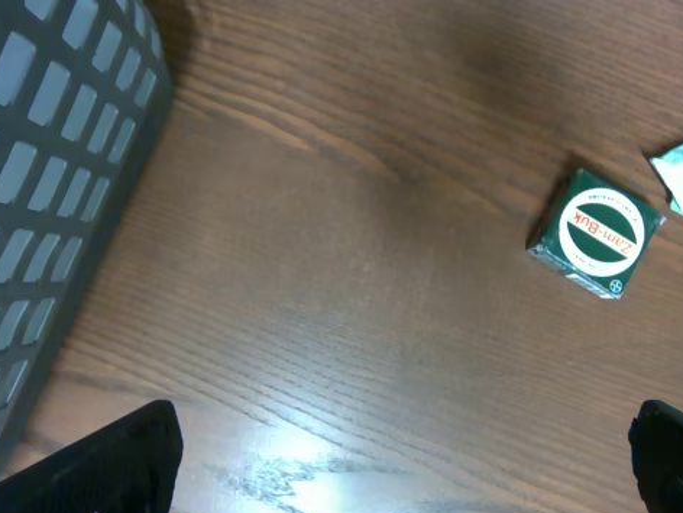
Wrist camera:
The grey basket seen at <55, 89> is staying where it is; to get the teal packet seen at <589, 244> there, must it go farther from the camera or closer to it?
closer
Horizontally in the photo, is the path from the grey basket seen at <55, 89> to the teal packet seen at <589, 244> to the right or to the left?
right
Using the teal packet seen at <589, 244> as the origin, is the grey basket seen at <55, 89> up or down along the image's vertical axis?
up
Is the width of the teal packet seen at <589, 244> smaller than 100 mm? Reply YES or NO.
YES.
